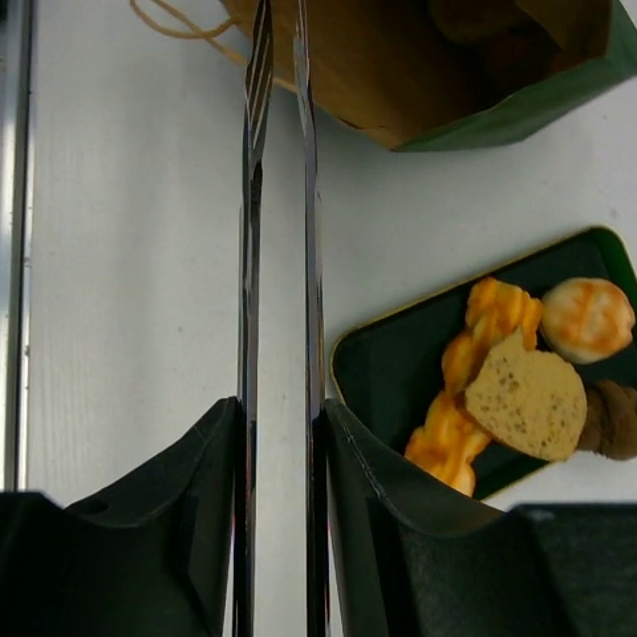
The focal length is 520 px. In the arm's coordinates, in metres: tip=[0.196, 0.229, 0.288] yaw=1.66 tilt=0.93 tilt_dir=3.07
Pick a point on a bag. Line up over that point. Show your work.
Bag: pixel (422, 73)
Where the gripper would land: (206, 362)
Offset right in the image ~ 0.156 m
Offset up in the image ~ 0.222 m
Image right, in the arm's axes = (cos(yaw), sin(yaw)) = (cos(1.66), sin(1.66)) = (-0.089, 0.996)
Image up, in the arm's axes = (-sin(yaw), cos(yaw)) = (-0.996, -0.089)
Move = offset right * image right + offset up * image up = 0.156 * (-0.089, 0.996) + 0.222 * (-0.996, -0.089) = (-0.235, 0.136) m
Target = tip + move = (0.196, 0.229) + (-0.235, 0.136) = (-0.039, 0.365) m
Distance to move = sqrt((-0.235)**2 + 0.136**2) = 0.272 m
Lined up already (within 0.02 m)? 0.272 >= 0.02, so no
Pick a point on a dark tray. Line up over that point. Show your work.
Dark tray: pixel (386, 361)
Where the gripper would land: (206, 362)
Offset right in the image ~ 0.154 m
Offset up in the image ~ 0.000 m
Image right, in the arm's axes = (cos(yaw), sin(yaw)) = (cos(1.66), sin(1.66)) = (-0.089, 0.996)
Image up, in the arm's axes = (-sin(yaw), cos(yaw)) = (-0.996, -0.089)
Move = offset right * image right + offset up * image up = 0.154 * (-0.089, 0.996) + 0.000 * (-0.996, -0.089) = (-0.014, 0.153) m
Target = tip + move = (0.196, 0.229) + (-0.014, 0.153) = (0.182, 0.382) m
Distance to move = sqrt((-0.014)**2 + 0.153**2) = 0.154 m
Lined up already (within 0.02 m)? 0.154 >= 0.02, so no
